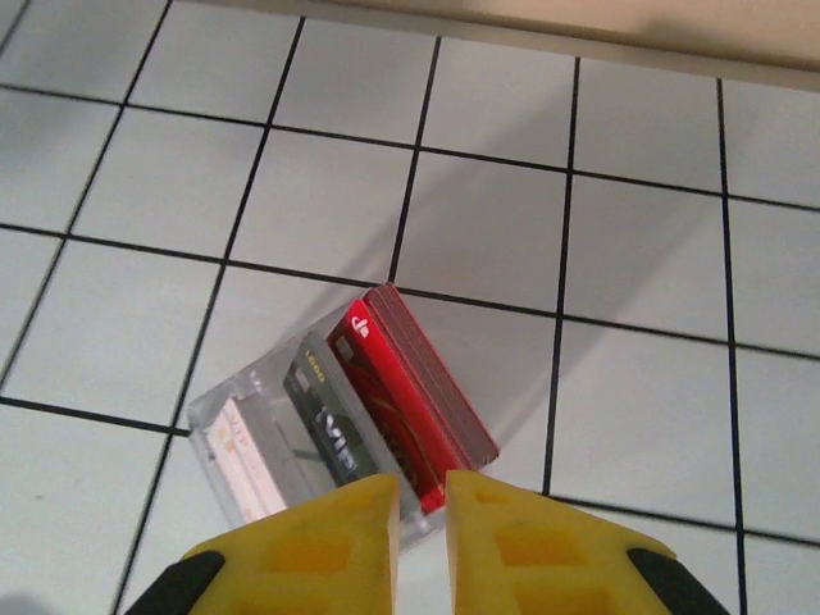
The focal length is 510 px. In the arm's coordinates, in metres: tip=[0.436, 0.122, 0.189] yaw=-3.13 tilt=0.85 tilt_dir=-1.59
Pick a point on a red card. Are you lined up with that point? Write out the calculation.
Red card: at (409, 386)
Spot straight below the gripper: (409, 510)
Error right in the picture ≈ 0.000 m
Error up in the picture ≈ 0.046 m
Picture right, in the arm's axes = (cos(yaw), sin(yaw)) = (cos(-3.13), sin(-3.13)) = (-1.000, -0.012)
Picture up, in the arm's axes = (-sin(yaw), cos(yaw)) = (0.012, -1.000)
Move = error right · picture right + error up · picture up = 0.000 · (-1.000, -0.012) + 0.046 · (0.012, -1.000) = (0.001, -0.046) m
Target = tip + move = (0.436, 0.122) + (0.001, -0.046) = (0.437, 0.076) m
Length of the move = √(0.001² + (-0.046)²) = 0.046 m
Lined up (within 0.02 m)? 0.046 ≥ 0.02, so no
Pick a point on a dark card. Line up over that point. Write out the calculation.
Dark card: at (336, 433)
Spot straight below the gripper: (409, 510)
Error right in the picture ≈ -0.031 m
Error up in the picture ≈ 0.031 m
Picture right, in the arm's axes = (cos(yaw), sin(yaw)) = (cos(-3.13), sin(-3.13)) = (-1.000, -0.012)
Picture up, in the arm's axes = (-sin(yaw), cos(yaw)) = (0.012, -1.000)
Move = error right · picture right + error up · picture up = -0.031 · (-1.000, -0.012) + 0.031 · (0.012, -1.000) = (0.031, -0.031) m
Target = tip + move = (0.436, 0.122) + (0.031, -0.031) = (0.467, 0.091) m
Length of the move = √(0.031² + (-0.031)²) = 0.044 m
Lined up before moving (within 0.02 m)? 0.044 ≥ 0.02, so no
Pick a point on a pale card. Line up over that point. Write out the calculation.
Pale card: at (244, 454)
Spot straight below the gripper: (409, 510)
Error right in the picture ≈ -0.074 m
Error up in the picture ≈ 0.025 m
Picture right, in the arm's axes = (cos(yaw), sin(yaw)) = (cos(-3.13), sin(-3.13)) = (-1.000, -0.012)
Picture up, in the arm's axes = (-sin(yaw), cos(yaw)) = (0.012, -1.000)
Move = error right · picture right + error up · picture up = -0.074 · (-1.000, -0.012) + 0.025 · (0.012, -1.000) = (0.074, -0.024) m
Target = tip + move = (0.436, 0.122) + (0.074, -0.024) = (0.510, 0.098) m
Length of the move = √(0.074² + (-0.024)²) = 0.078 m
Lined up before moving (within 0.02 m)? 0.078 ≥ 0.02, so no
